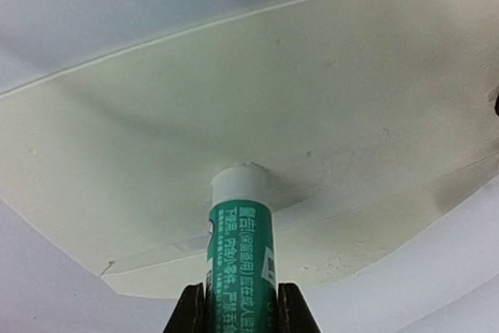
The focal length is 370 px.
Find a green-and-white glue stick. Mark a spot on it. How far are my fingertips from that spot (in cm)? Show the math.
Where the fingertips would meet: at (243, 302), depth ≈ 9.3 cm
Green-and-white glue stick: at (239, 284), depth ≈ 8.6 cm
Forward = object depth - fingertip depth = 8.6 - 9.3 = -0.7 cm
Right of the fingertips ≈ -0.1 cm
Down from the fingertips ≈ -1.0 cm
Total distance = sqrt(forward^2 + right^2 + down^2) = sqrt((-0.7)^2 + (-0.1)^2 + (-1.0)^2) = 1.2 cm
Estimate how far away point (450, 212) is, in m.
0.197
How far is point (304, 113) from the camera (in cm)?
11.0
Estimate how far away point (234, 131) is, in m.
0.110
